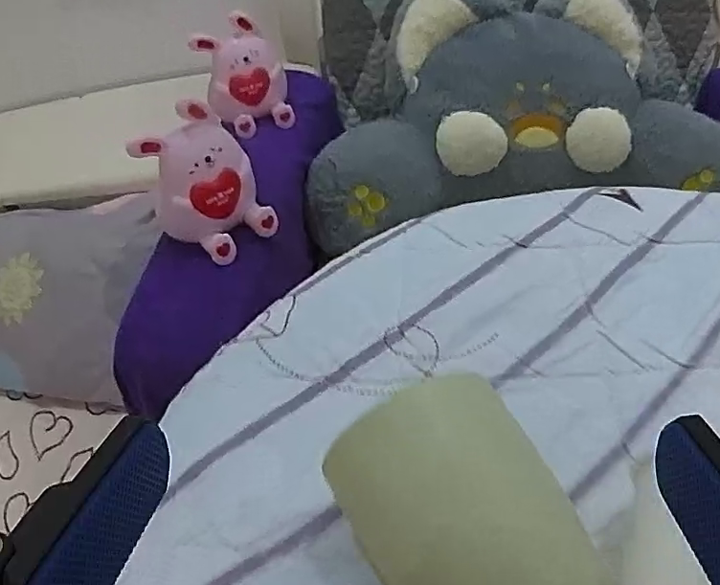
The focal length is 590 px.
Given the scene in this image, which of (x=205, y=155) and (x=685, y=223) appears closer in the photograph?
(x=685, y=223)

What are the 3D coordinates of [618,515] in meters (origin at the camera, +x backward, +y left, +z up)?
(-0.230, -0.111, -0.100)

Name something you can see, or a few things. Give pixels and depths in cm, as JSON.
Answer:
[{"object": "table", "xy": [614, 292], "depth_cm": 31.6}, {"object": "grey plush cushion", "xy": [528, 129], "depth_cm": 75.0}, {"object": "pale green cup", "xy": [470, 541], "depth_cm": 17.7}]

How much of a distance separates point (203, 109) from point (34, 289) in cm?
48.6

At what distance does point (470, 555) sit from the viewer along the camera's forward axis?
6.89 inches

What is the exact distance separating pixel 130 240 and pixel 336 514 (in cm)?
69.3

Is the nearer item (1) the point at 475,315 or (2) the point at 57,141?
(1) the point at 475,315

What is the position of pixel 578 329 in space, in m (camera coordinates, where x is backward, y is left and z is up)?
(-0.302, -0.117, -0.021)

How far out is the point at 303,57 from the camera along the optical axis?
90.2 cm

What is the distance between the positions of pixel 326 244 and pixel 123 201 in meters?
0.369

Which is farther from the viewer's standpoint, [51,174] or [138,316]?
[51,174]

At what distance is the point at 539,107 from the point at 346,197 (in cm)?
28.7

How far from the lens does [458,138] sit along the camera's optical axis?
0.757m

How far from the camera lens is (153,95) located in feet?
3.776

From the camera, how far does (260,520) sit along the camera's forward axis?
0.254 meters

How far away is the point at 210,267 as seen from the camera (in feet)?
1.928

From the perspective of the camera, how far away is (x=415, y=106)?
792 millimetres

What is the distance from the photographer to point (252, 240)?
2.004ft
